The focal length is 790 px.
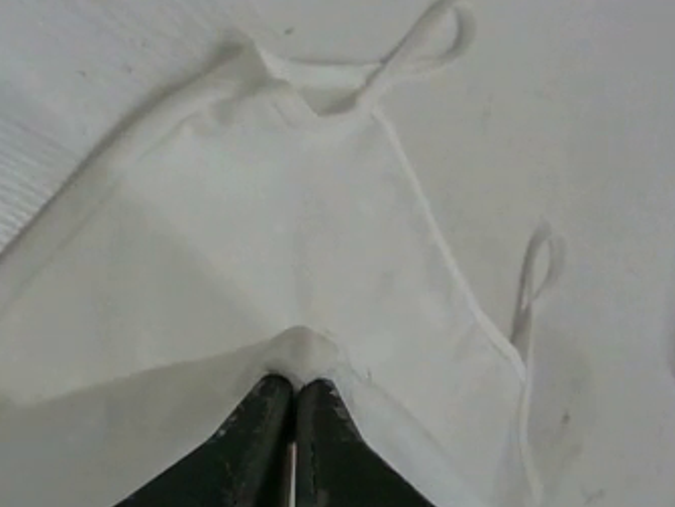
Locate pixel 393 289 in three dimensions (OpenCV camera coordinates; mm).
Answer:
(25, 17, 362)

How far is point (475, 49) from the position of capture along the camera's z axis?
40.7 centimetres

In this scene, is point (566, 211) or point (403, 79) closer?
point (403, 79)

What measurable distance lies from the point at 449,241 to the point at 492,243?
1.68 inches

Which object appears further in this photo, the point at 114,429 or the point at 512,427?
the point at 512,427

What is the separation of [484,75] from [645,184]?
24.7 cm

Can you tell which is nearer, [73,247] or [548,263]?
[73,247]

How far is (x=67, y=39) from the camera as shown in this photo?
234mm

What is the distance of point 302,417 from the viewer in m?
0.121

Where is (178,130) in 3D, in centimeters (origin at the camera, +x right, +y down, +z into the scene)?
(-5.3, -4.1, 26.6)

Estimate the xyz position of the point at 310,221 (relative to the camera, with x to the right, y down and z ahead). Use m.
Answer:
(-0.011, -0.013, 0.317)

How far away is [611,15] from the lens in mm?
534

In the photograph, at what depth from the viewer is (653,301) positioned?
0.629m

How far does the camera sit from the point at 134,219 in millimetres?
254

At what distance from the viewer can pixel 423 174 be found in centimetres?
37.6

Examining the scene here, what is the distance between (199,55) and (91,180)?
2.39 inches

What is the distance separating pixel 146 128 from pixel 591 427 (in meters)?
0.413

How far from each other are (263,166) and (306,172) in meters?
0.023

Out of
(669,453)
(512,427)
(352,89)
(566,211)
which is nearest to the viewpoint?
(352,89)

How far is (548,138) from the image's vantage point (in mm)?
473

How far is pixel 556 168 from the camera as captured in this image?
483 mm

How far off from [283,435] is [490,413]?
331 mm

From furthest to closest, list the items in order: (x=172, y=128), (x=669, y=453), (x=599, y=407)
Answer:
(x=669, y=453) → (x=599, y=407) → (x=172, y=128)
